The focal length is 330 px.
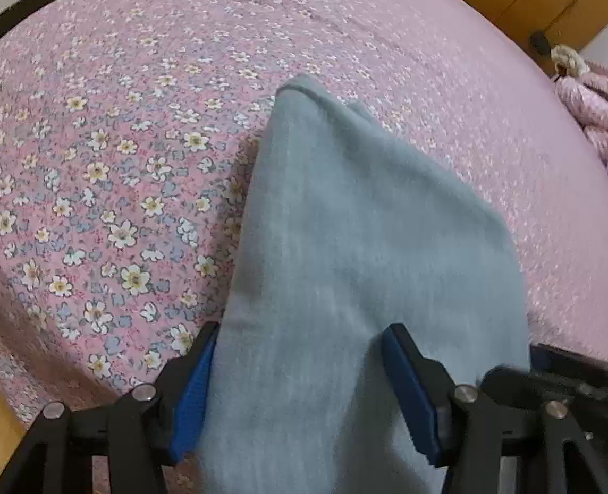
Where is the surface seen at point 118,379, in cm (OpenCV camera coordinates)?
(-6.3, 4.5, 9.1)

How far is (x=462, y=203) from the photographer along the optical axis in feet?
0.550

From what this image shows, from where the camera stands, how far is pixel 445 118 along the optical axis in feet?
0.797

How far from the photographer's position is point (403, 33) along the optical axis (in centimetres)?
30.7

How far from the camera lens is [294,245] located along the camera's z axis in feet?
0.374

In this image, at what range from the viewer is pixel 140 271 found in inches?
4.19

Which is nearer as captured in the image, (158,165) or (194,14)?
(158,165)

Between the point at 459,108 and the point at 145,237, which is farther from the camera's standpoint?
the point at 459,108

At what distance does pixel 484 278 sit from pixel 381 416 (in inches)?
3.83

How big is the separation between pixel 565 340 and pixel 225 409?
275 millimetres

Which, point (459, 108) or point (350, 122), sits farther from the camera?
point (459, 108)

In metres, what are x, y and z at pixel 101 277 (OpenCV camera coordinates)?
(-0.072, 0.011, 0.100)

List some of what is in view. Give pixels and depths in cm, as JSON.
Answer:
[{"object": "folded grey-blue pants", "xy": [359, 228], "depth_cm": 13.5}, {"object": "pink flowered bed", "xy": [130, 95], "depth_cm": 13.2}]

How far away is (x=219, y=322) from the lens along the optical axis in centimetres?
11.2

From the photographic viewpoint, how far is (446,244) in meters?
0.155

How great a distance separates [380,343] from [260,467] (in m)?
0.062

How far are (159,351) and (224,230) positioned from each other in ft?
0.172

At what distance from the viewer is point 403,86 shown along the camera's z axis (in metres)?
0.235
